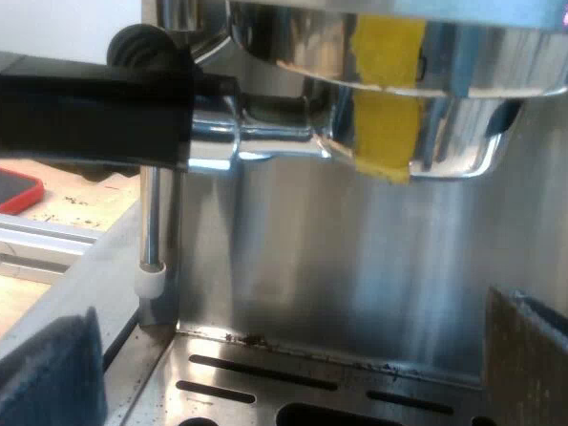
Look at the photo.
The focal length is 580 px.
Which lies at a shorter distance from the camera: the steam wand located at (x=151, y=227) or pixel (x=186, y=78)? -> pixel (x=186, y=78)
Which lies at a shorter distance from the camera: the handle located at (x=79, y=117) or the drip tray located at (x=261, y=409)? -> handle
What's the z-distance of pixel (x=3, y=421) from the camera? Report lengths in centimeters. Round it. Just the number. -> 7
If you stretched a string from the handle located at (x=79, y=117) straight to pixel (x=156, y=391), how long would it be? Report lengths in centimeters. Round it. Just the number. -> 13
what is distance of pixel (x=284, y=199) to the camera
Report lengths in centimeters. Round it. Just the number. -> 24
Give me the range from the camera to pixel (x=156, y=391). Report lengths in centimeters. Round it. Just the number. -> 24
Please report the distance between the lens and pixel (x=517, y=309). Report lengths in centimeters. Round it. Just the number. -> 9
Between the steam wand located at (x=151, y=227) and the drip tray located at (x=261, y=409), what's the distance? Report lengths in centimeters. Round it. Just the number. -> 9
